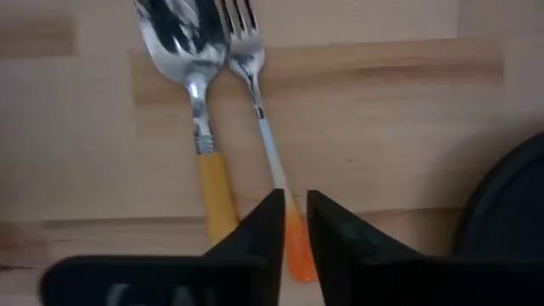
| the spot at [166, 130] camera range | 5.7 inches. |
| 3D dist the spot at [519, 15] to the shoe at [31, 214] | Not in view. |
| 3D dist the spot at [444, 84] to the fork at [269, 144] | 3.9 inches. |
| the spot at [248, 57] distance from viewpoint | 5.5 inches. |
